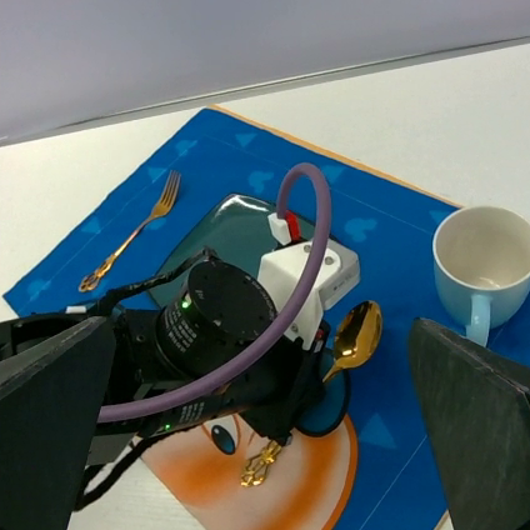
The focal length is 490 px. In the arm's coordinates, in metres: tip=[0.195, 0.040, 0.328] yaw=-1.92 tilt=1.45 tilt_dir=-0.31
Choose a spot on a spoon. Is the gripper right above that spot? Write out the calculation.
Spoon: pixel (356, 338)
Going straight down, the gripper lands at: (373, 492)
Gap right in the picture ≈ 0.004 m
Gap up in the picture ≈ 0.120 m
Picture right, in the arm's axes = (cos(yaw), sin(yaw)) = (cos(-1.92), sin(-1.92)) = (-0.342, -0.940)
Picture up, in the arm's axes = (-sin(yaw), cos(yaw)) = (0.940, -0.342)
Move = gap right * picture right + gap up * picture up = 0.004 * (-0.342, -0.940) + 0.120 * (0.940, -0.342) = (0.111, -0.045) m
Target = tip + move = (0.195, 0.040) + (0.111, -0.045) = (0.306, -0.005) m
Length of the move = sqrt(0.111^2 + (-0.045)^2) = 0.120 m
Lined up (within 0.02 m)? 0.120 >= 0.02, so no
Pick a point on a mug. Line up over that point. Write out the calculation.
Mug: pixel (488, 248)
Going straight down, the gripper lands at: (373, 492)
Gap right in the picture ≈ 0.130 m
Gap up in the picture ≈ 0.189 m
Picture right, in the arm's axes = (cos(yaw), sin(yaw)) = (cos(-1.92), sin(-1.92)) = (-0.342, -0.940)
Picture up, in the arm's axes = (-sin(yaw), cos(yaw)) = (0.940, -0.342)
Move = gap right * picture right + gap up * picture up = 0.130 * (-0.342, -0.940) + 0.189 * (0.940, -0.342) = (0.133, -0.187) m
Target = tip + move = (0.195, 0.040) + (0.133, -0.187) = (0.328, -0.147) m
Length of the move = sqrt(0.133^2 + (-0.187)^2) = 0.229 m
Lined up already (within 0.02 m)? 0.229 >= 0.02, so no
